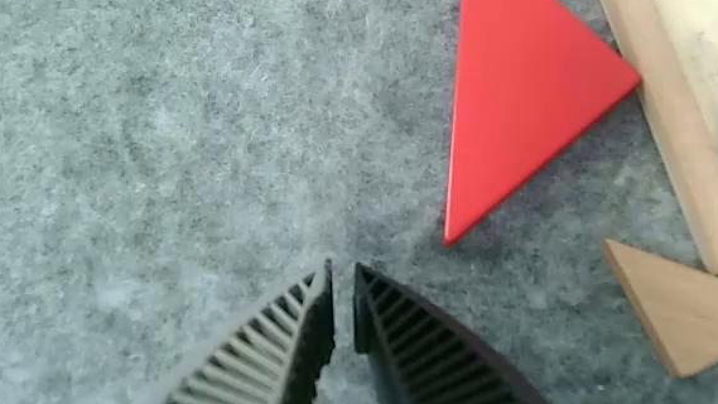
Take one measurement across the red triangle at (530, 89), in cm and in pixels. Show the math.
True span ≈ 4.3 cm
Endpoints: (455, 84), (623, 97)
Apparent span = sqrt((623 - 455)^2 + (97 - 84)^2) = 169 px
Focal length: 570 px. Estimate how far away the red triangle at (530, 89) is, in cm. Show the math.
Depth = focal length * true span / apparent span = 570 * 4.3 / 169 = 14.5 cm
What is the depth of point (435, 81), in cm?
16.2
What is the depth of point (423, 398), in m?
0.090
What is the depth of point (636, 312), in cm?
13.9
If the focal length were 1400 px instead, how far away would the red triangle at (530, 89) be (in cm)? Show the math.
Depth = focal length * true span / apparent span = 1400 * 4.3 / 169 = 35.6 cm
